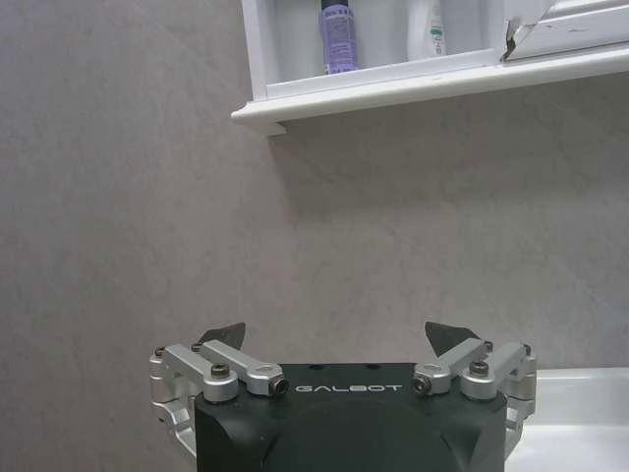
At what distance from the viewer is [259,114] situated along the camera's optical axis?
0.417 metres

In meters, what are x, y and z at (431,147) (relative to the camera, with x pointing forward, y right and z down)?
(0.506, 0.151, -0.122)

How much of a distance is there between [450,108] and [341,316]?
31.6cm

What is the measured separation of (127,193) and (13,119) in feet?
0.719

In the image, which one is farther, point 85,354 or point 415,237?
point 85,354

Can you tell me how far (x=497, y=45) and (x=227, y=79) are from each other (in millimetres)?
338

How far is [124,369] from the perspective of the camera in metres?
0.626

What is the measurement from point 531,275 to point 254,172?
1.318ft

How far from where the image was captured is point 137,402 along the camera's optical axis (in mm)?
633

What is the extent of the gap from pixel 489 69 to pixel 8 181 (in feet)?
2.307

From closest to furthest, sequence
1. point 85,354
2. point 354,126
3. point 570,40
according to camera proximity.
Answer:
point 570,40 → point 354,126 → point 85,354

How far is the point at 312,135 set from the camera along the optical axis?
0.524m

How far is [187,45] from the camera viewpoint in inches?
21.00

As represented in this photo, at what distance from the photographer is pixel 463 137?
0.499m

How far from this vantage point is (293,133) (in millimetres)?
527

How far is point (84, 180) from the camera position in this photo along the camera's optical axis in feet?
1.925

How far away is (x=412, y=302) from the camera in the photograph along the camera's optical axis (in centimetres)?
54.1

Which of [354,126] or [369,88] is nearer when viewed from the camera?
[369,88]

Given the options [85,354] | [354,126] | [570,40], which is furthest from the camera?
[85,354]

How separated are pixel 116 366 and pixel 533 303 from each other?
64.0 centimetres

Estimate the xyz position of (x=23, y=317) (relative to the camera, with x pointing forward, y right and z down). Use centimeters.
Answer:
(64.0, -49.1, 12.8)

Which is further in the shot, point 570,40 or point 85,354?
point 85,354

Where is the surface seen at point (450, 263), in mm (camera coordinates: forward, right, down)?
(525, 182, 31)
